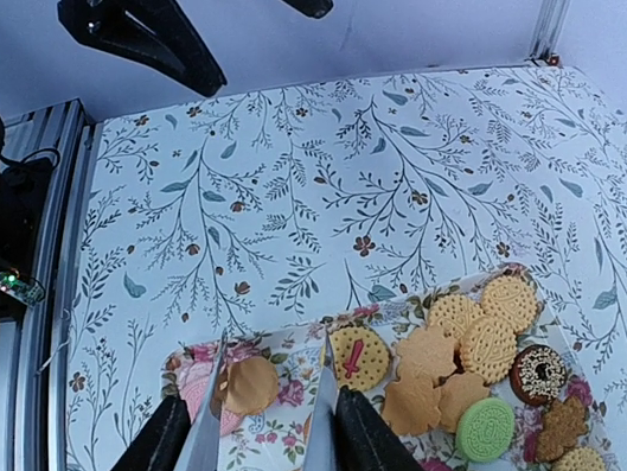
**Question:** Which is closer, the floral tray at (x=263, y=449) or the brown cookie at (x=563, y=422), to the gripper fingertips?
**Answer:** The floral tray

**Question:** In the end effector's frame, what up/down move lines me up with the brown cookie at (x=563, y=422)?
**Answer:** Down 13.2 cm

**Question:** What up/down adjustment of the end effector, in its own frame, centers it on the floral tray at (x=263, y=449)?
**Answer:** Down 15.2 cm

